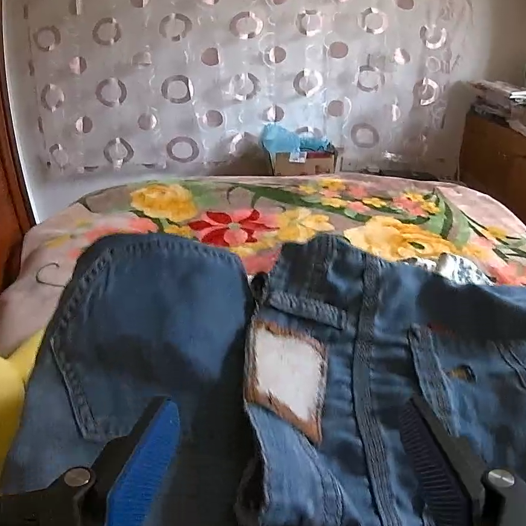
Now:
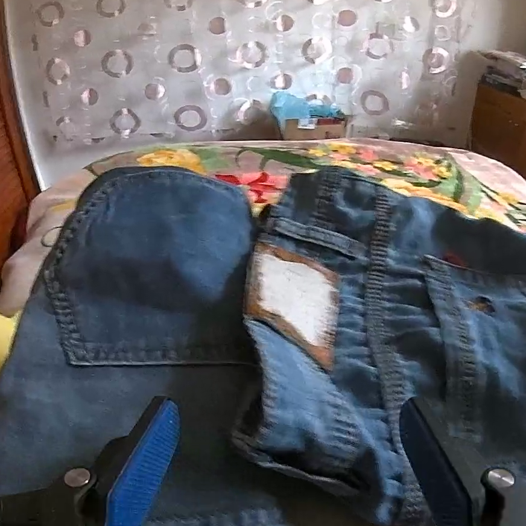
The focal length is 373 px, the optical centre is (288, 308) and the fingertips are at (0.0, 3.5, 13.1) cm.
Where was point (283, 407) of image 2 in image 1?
[278, 485]
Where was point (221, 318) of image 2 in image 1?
[221, 399]
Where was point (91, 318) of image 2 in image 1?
[98, 392]
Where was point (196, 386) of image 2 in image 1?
[200, 467]
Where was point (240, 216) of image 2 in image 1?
[235, 288]
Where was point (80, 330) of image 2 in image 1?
[89, 404]
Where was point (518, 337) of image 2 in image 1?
[495, 406]
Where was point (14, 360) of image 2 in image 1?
[26, 430]
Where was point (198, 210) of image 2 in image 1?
[195, 284]
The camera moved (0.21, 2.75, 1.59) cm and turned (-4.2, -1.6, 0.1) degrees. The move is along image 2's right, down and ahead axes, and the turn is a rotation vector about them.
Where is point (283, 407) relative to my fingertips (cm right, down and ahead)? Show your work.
Match in image 1: (278, 485)
Lens distortion: too large to triangulate
Depth ≈ 12.5 cm
Right of the camera = (x − centre x) × depth ÷ focal length = (283 − 288) × 12.5 ÷ 373 = -0.2 cm
Down from the camera = (y − centre y) × depth ÷ focal length = (407 − 308) × 12.5 ÷ 373 = 3.3 cm
Offset = (right, down, depth) − fingertips = (-0.2, 3.3, 12.5) − (0.0, 3.5, 13.1) = (-0.2, -0.2, -0.6) cm
Between the fingers? yes
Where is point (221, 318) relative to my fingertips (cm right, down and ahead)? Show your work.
Match in image 1: (221, 399)
Lens distortion: small
Corrected for the turn = (221, 399) rotated by (4.2, 1.6, -0.1) degrees = (233, 370)
Shift in y = 370 − 318 = 52 px
Pixels from centre = 370 − 308 = 62 px
Depth = (focal length × move down − pixels from centre × move ahead) ÷ shift = (373 × 2.75 − 62 × 1.59) ÷ 52 = (1025.75 − 98.58) ÷ 52 = 927.17 ÷ 52 = 17.8 cm
Right of the camera = (x − centre x) × depth ÷ focal length = (221 − 288) × 17.8 ÷ 373 = -3.2 cm
Down from the camera = (y − centre y) × depth ÷ focal length = (318 − 308) × 17.8 ÷ 373 = 0.5 cm
Offset = (right, down, depth) − fingertips = (-3.2, 0.5, 17.8) − (0.0, 3.5, 13.1) = (-3.2, -3.0, 4.7) cm
Between the fingers? no
